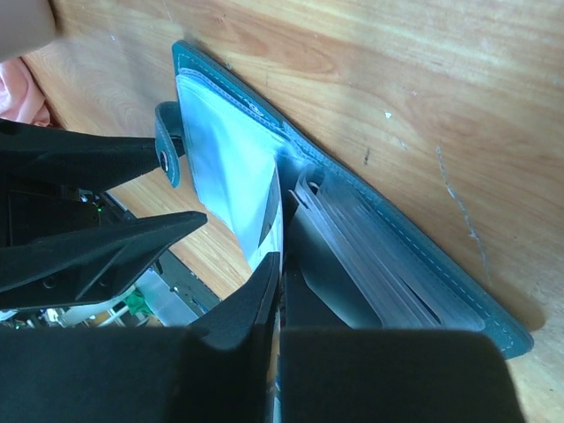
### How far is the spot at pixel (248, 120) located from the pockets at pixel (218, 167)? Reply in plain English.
The distance separating the spot at pixel (248, 120) and the pockets at pixel (218, 167) is roughly 40 millimeters.

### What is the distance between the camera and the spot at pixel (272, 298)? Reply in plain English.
The picture puts the spot at pixel (272, 298) at a depth of 97 millimeters.

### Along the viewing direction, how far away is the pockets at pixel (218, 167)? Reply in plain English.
The pockets at pixel (218, 167) are at a depth of 175 millimeters.

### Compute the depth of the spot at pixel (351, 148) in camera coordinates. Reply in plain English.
Judging by eye, the spot at pixel (351, 148) is 117 millimeters from the camera.

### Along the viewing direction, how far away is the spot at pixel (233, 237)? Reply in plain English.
The distance between the lens and the spot at pixel (233, 237) is 241 millimeters.

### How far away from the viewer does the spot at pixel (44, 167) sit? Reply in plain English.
Looking through the camera, the spot at pixel (44, 167) is about 193 millimeters away.

